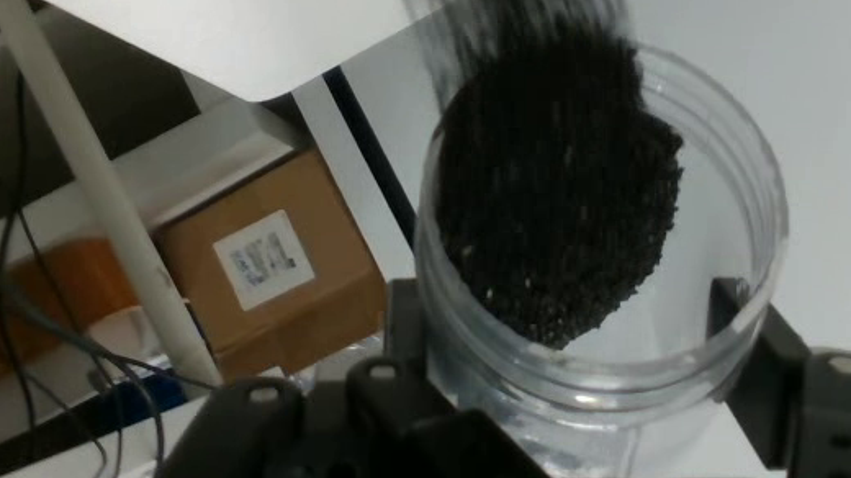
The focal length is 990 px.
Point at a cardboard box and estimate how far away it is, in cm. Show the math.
Pixel: (275, 270)
Edges: (234, 192), (319, 358)
Size in pixels = sqrt((319 - 234)^2 + (358 - 192)^2) = 186 px
Actual size: about 24.0 cm
Distance = focal length * actual size / size in pixels = 990 * 24.0 / 186 = 127.7 cm
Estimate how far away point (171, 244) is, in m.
1.249
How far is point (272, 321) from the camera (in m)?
1.205
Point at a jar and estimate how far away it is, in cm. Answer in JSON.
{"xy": [603, 406], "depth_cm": 15.9}
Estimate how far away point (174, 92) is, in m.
1.442
